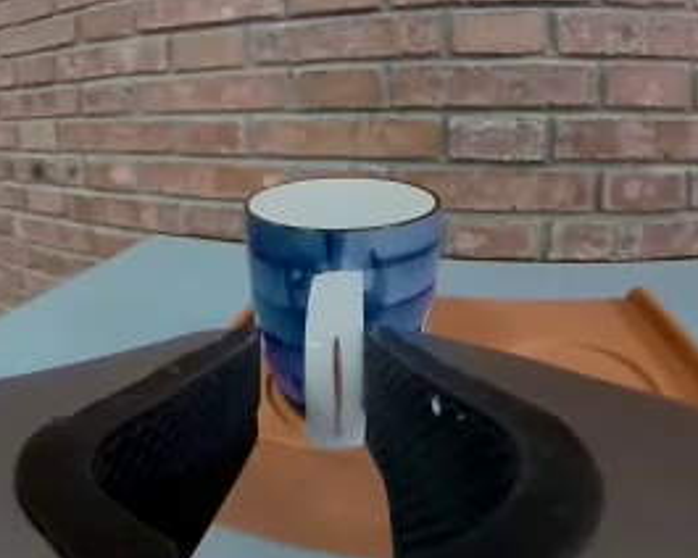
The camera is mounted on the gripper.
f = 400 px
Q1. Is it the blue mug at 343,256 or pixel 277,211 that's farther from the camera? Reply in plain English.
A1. Of the blue mug at 343,256 and pixel 277,211, the camera is farther from pixel 277,211.

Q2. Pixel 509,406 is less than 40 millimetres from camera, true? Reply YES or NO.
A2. NO

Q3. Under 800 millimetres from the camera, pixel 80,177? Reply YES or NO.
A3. YES

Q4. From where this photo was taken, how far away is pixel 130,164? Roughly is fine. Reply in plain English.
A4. Pixel 130,164 sits 513 millimetres from the camera.

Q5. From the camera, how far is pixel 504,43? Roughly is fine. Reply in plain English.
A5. The camera depth at pixel 504,43 is 365 millimetres.

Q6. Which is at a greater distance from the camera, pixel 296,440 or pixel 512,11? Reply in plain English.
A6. Comparing pixel 296,440 with pixel 512,11, the object at greater depth is pixel 512,11.

